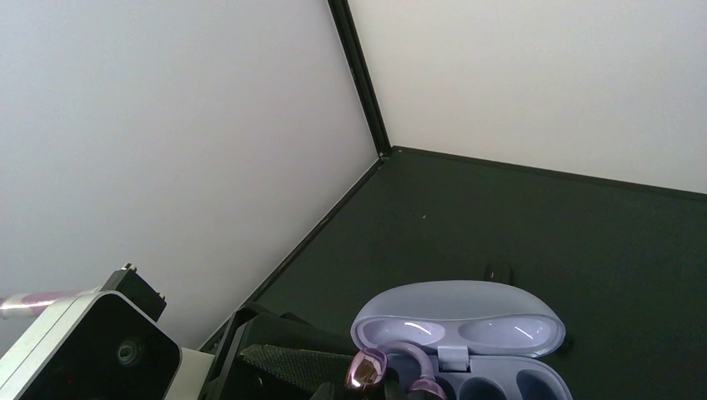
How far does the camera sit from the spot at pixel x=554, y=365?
448mm
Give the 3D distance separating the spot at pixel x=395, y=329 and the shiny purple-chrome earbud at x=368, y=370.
17mm
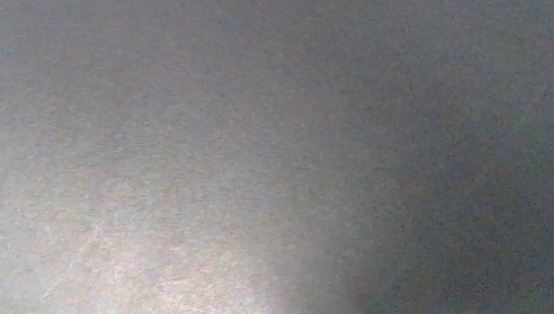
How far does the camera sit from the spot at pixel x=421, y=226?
143mm
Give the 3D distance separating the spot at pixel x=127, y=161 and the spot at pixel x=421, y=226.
97mm
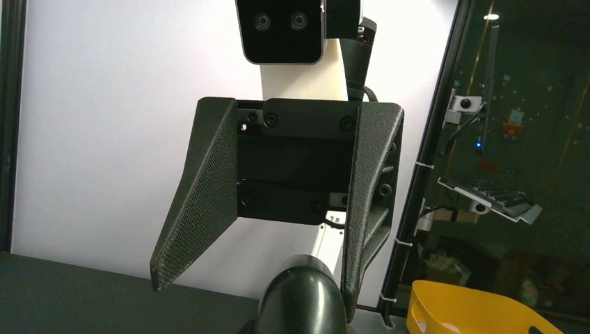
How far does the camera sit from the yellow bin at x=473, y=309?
765mm
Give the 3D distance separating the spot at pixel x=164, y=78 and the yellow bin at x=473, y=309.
956mm
